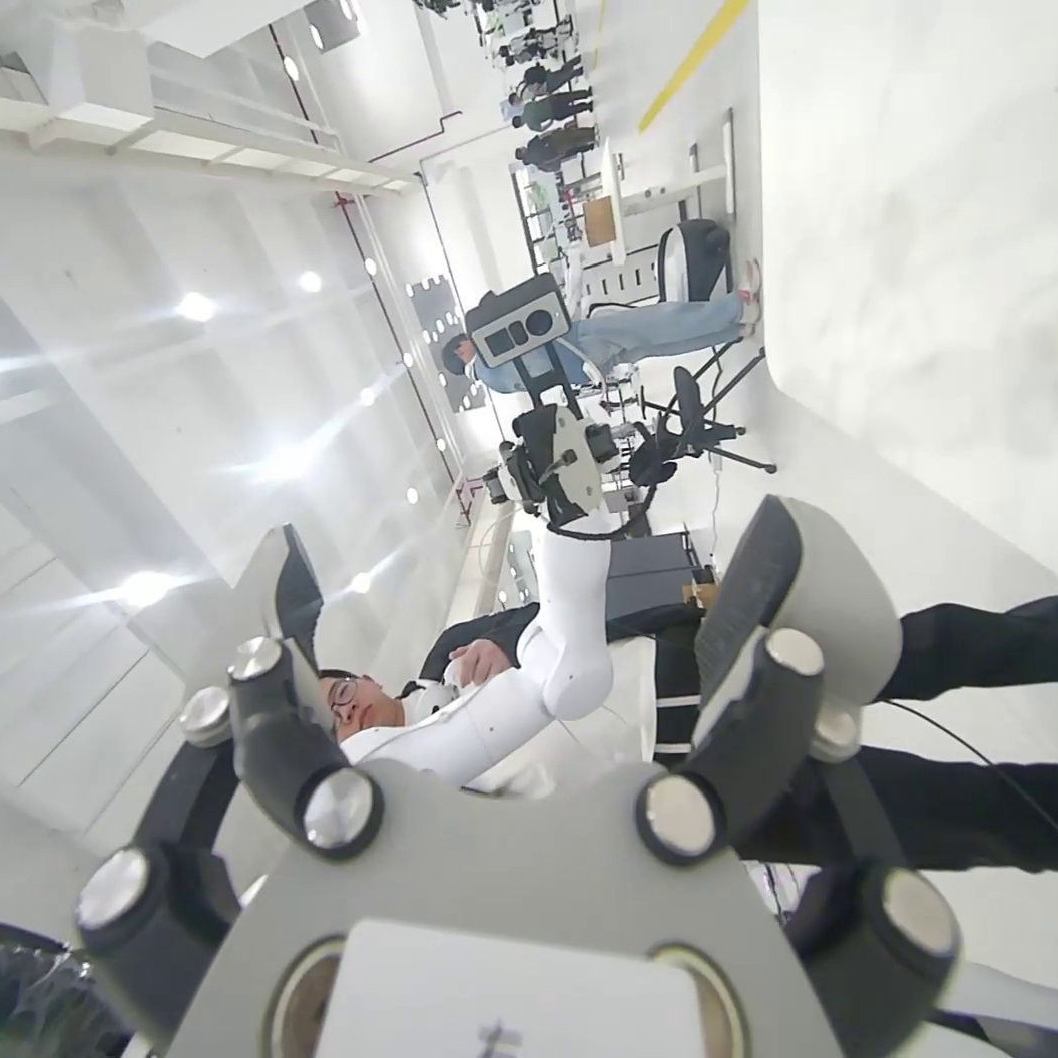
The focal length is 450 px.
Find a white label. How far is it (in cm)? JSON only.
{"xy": [415, 990], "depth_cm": 4.3}
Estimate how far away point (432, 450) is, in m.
7.778
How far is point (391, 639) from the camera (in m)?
6.601
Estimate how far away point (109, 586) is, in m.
4.189
